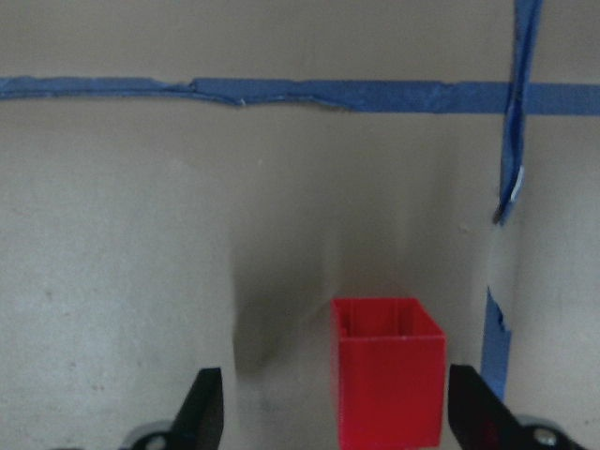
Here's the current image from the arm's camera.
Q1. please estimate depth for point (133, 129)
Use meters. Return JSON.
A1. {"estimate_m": 0.140}

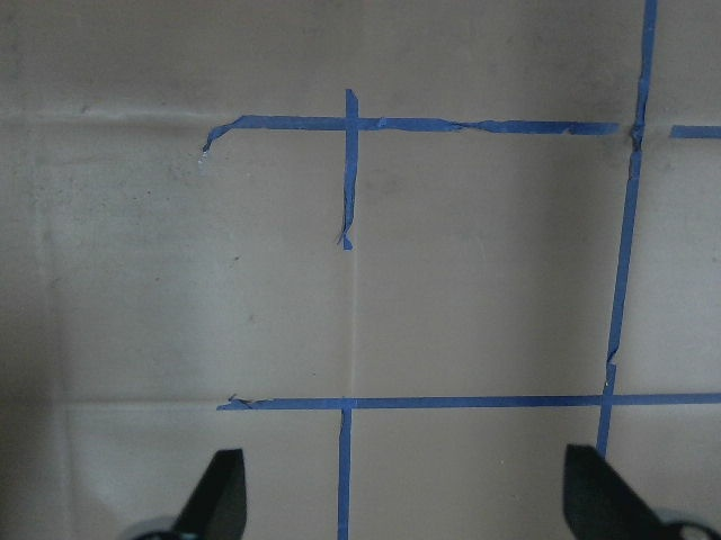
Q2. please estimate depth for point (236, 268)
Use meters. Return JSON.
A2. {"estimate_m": 0.437}

